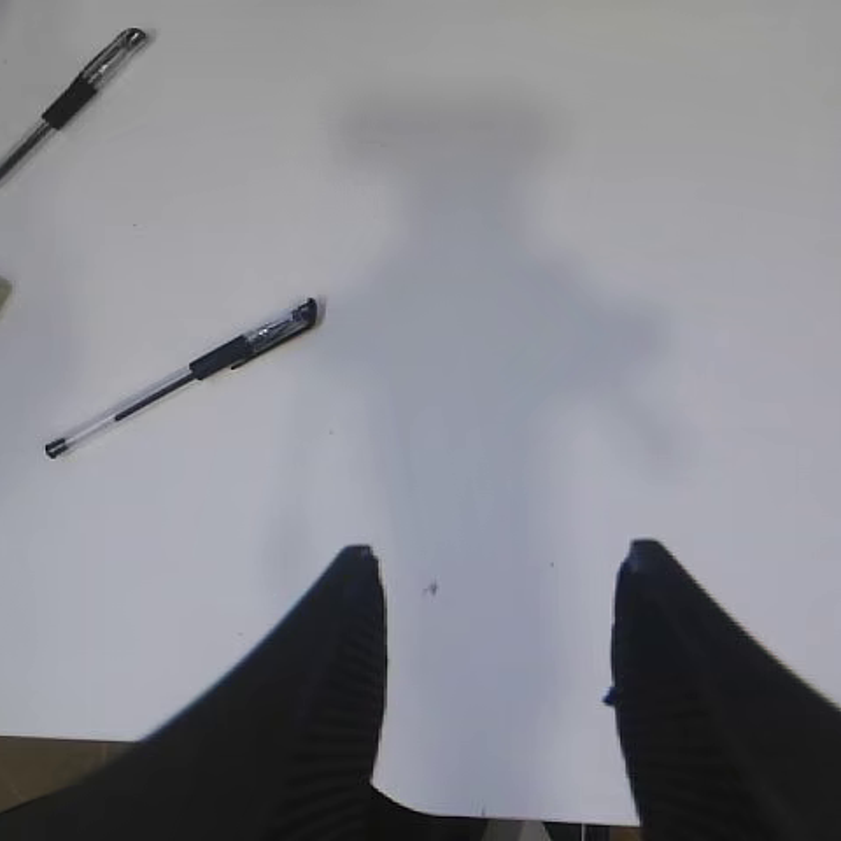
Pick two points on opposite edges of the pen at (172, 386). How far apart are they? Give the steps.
Real size ~ 15.1 cm
Endpoints: (48, 453), (317, 309)
Apparent size = sqrt((317 - 48)**2 + (453 - 309)**2) = 305 px
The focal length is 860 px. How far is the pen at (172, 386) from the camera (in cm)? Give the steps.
Depth = focal length * real size / apparent size = 860 * 15.1 / 305 = 42.6 cm
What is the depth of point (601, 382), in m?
0.40
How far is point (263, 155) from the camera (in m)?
0.44
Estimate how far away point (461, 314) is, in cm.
41.4
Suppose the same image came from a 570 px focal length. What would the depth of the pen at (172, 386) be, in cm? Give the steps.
Depth = focal length * real size / apparent size = 570 * 15.1 / 305 = 28.2 cm
